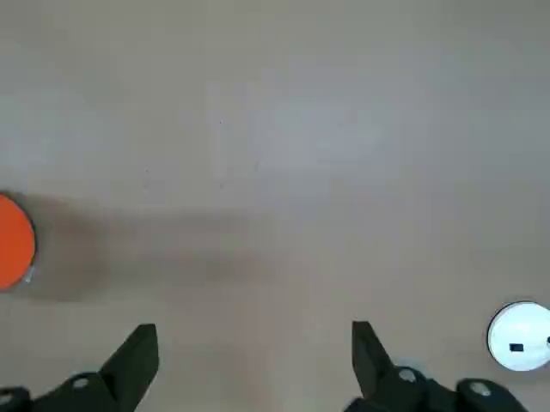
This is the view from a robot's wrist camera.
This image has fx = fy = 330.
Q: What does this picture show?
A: It shows a plain greyish-beige surface with an orange round object at the left edge, a white round object at the lower right, and two black gripper fingers along the bottom.
Q: how far away is the spot at pixel (465, 52) from the camera in this shot
Give it in mm. Leave out the unit.
A: 580
Q: Looking at this photo, what's the depth of the spot at (13, 250)? Give it in mm. Leave out the unit.
A: 562
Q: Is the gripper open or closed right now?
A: The gripper is open, with a wide gap between its two fingers.
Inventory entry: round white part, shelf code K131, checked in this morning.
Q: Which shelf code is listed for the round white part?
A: The listed shelf code is K131.
Q: 400 mm: is the spot at pixel (289, 95) farther than that from the camera? Reply YES or NO.
A: YES
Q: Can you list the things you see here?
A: Two black gripper fingers, an orange round object, a white round object, a plain surface.
